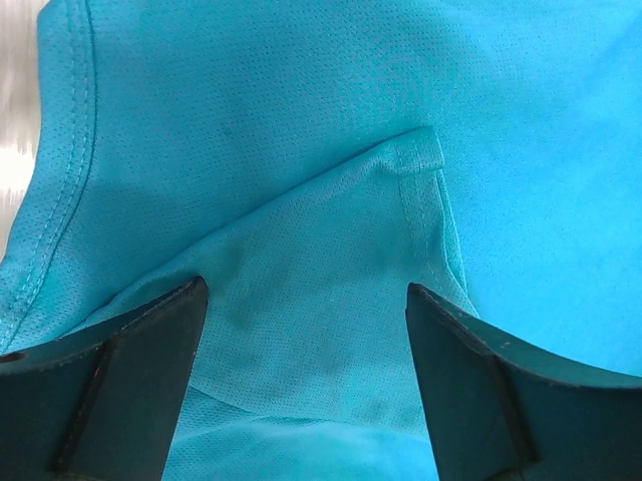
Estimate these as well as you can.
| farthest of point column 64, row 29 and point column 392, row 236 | Point column 392, row 236. |
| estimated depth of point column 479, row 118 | 6 inches. |
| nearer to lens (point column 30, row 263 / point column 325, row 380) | Point column 30, row 263. |
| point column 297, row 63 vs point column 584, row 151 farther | Point column 584, row 151. |
